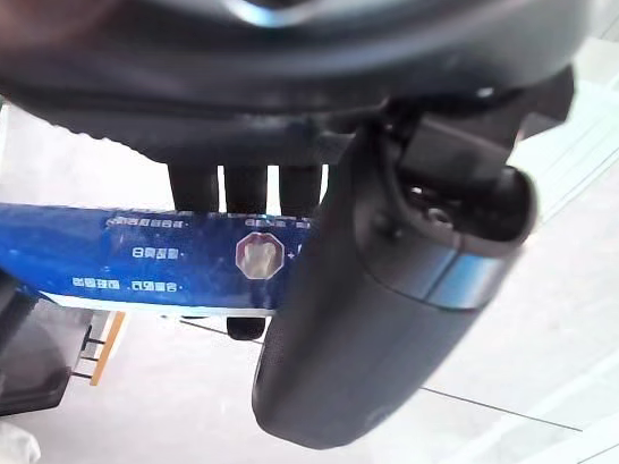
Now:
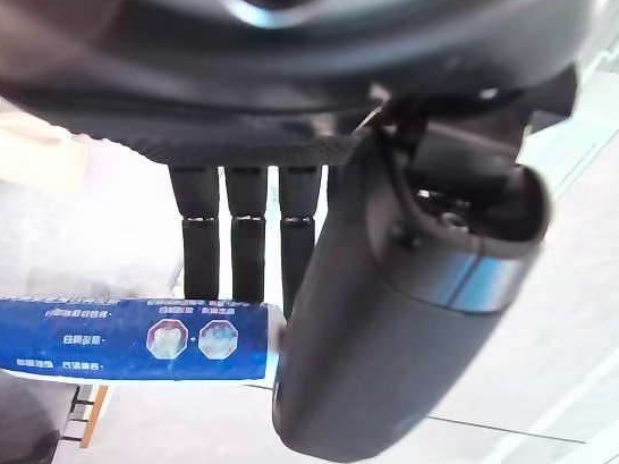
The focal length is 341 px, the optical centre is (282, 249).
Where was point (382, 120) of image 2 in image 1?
on the gripper
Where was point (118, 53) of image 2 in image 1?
on the gripper
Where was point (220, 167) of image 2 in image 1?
on the gripper
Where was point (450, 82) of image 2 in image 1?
on the gripper
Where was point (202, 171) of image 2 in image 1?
on the gripper
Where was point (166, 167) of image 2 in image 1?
on the gripper
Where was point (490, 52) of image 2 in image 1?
on the gripper
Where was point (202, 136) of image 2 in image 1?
on the gripper
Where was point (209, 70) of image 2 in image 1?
on the gripper
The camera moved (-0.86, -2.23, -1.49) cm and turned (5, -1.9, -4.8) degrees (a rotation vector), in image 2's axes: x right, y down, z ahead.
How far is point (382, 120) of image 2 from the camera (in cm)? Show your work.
In image 1: it moves with the camera, so can't triangulate
Estimated depth ≈ 5.1 cm
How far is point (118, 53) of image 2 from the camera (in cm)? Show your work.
In image 1: it moves with the camera, so can't triangulate
Estimated depth ≈ 4.0 cm
